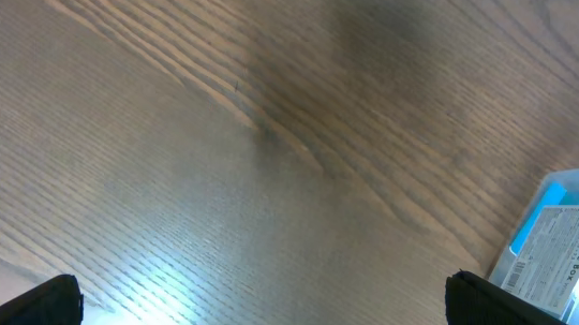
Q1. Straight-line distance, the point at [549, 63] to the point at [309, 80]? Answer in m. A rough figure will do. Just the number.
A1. 0.23

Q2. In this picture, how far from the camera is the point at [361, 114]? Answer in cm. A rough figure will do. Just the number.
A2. 31

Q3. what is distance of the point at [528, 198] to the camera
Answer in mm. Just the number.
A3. 322

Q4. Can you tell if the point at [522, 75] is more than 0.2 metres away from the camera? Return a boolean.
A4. true

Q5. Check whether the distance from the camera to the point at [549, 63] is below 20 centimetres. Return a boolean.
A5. false

